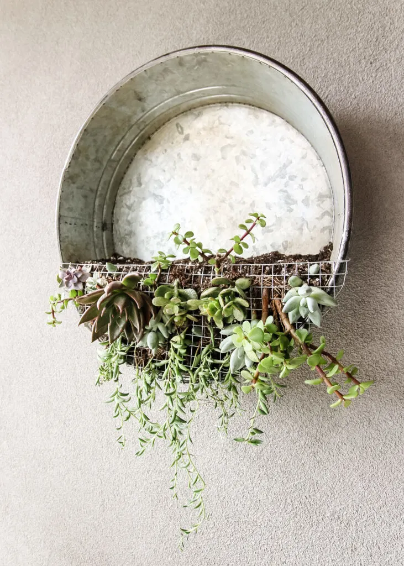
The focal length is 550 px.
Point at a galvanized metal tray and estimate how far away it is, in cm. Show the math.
Location: (206, 161)
Edge pixels: (64, 172), (345, 152)
Size in the image = sqrt((345 - 64)^2 + (172 - 152)^2) = 282 px
Actual size: about 43.2 cm
Distance = focal length * actual size / size in the image = 550 * 43.2 / 282 = 84.3 cm
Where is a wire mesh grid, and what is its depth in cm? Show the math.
Location: (203, 280)
Edge pixels: (80, 309), (346, 273)
Size in the image = sqrt((346 - 80)^2 + (309 - 273)^2) = 268 px
Actual size: about 34.8 cm
Distance = focal length * actual size / size in the image = 550 * 34.8 / 268 = 71.4 cm
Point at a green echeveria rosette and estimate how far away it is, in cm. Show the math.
Location: (224, 301)
Edge pixels: (201, 314), (251, 283)
Size in the image = sqrt((251 - 201)^2 + (314 - 283)^2) = 59 px
Actual size: about 7.2 cm
Distance = focal length * actual size / size in the image = 550 * 7.2 / 59 = 67.1 cm
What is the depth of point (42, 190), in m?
1.07
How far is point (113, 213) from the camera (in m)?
0.95
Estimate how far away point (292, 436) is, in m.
0.82
